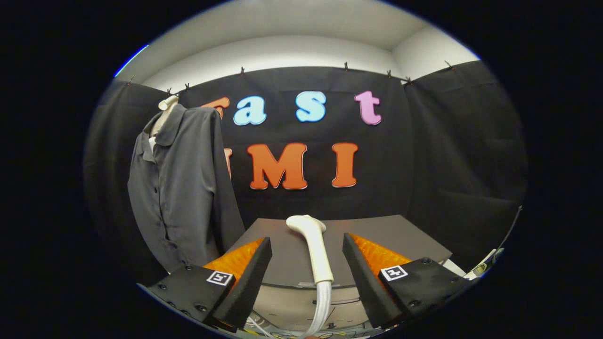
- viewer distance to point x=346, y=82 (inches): 36.4
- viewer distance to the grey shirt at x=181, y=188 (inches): 11.6
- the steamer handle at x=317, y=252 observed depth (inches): 10.7
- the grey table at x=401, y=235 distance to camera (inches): 13.4
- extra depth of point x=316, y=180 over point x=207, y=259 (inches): 29.3
